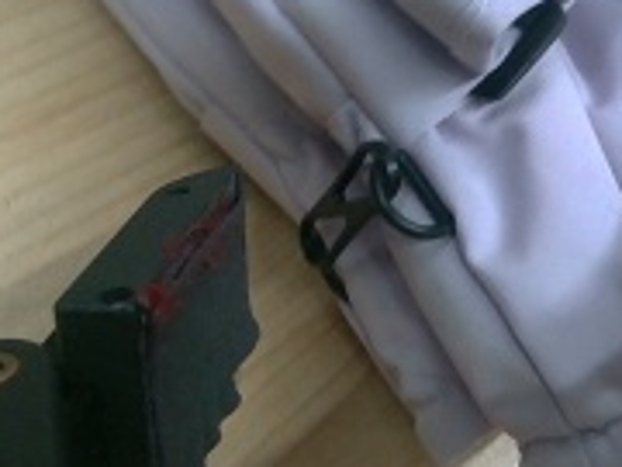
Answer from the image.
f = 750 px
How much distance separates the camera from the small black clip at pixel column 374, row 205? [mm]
101mm
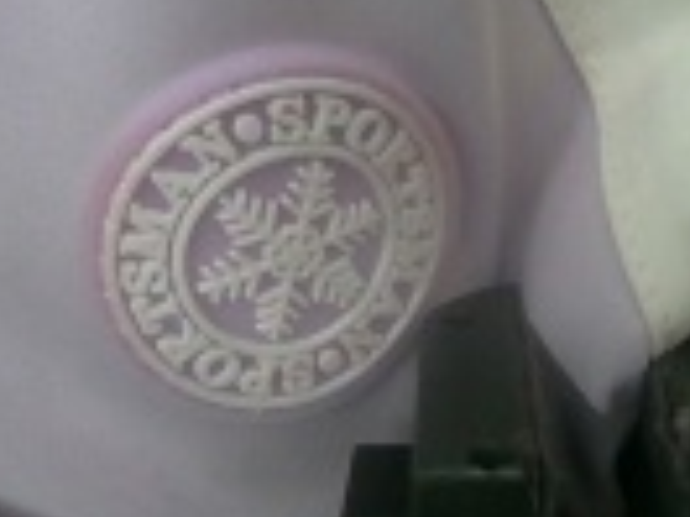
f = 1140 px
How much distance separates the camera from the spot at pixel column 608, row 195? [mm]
88mm
